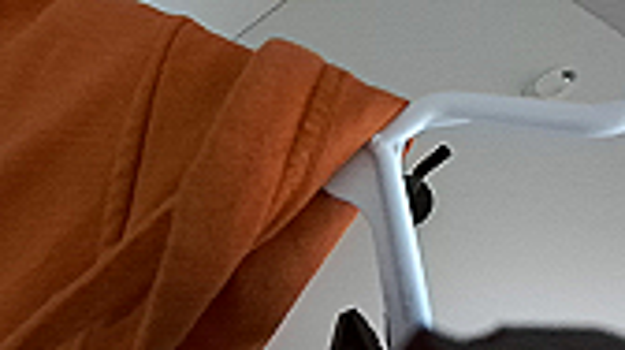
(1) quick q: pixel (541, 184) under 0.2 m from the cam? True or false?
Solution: false
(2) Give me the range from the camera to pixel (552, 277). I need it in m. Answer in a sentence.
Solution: Pixel (552, 277) appears at a camera distance of 0.259 m.
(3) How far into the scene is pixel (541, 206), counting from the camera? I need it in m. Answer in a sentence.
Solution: From the lens, pixel (541, 206) is about 0.270 m away.
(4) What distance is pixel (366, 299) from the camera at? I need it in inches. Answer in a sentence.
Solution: Pixel (366, 299) lies at roughly 10.6 in from the camera.
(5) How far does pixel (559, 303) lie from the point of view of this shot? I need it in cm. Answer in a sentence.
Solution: Pixel (559, 303) has a depth from the camera of 25.5 cm.
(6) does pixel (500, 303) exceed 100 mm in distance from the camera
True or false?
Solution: true
